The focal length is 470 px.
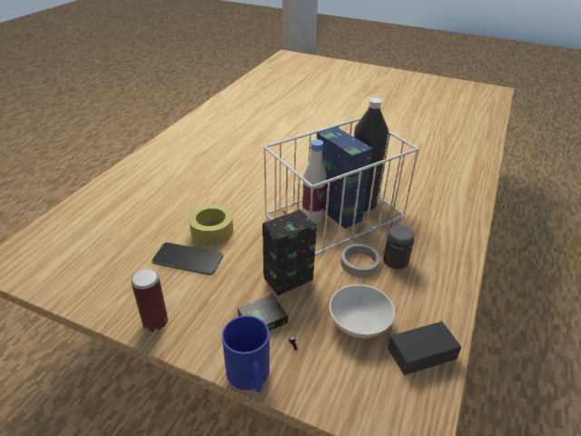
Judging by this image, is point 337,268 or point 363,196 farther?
point 363,196

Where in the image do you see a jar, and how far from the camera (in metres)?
(398, 247), 1.078 metres

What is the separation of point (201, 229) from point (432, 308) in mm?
578

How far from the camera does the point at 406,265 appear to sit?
112.1 cm

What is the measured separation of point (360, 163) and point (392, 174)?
35.7 cm

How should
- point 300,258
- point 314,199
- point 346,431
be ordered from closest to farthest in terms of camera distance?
point 346,431
point 300,258
point 314,199

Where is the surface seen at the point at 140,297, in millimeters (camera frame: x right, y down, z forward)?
(-291, 154, 901)

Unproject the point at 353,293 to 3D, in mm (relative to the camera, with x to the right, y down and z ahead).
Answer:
(139, 167, 1025)

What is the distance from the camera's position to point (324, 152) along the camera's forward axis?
3.938 feet

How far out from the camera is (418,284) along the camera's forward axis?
108.8 cm

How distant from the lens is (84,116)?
10.145ft

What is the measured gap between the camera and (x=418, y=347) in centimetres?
89.9

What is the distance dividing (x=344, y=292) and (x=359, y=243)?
0.602 feet

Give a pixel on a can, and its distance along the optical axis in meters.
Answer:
[150, 300], 0.907 meters

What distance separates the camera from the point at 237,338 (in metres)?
0.891

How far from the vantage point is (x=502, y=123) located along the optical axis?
1.760 m

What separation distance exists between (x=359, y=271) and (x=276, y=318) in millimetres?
242

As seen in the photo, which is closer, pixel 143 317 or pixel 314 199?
pixel 143 317

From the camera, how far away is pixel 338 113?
1.802m
